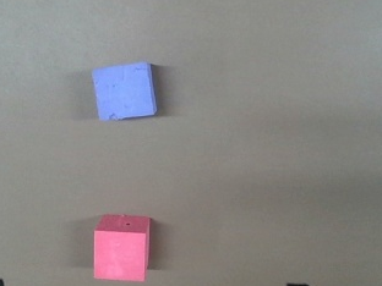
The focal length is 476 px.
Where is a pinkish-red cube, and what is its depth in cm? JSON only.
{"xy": [120, 250], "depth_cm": 54.9}
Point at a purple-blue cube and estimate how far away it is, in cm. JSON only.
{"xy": [124, 90], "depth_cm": 52.4}
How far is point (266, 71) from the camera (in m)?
0.577
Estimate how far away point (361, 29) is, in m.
0.568
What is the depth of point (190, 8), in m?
0.569
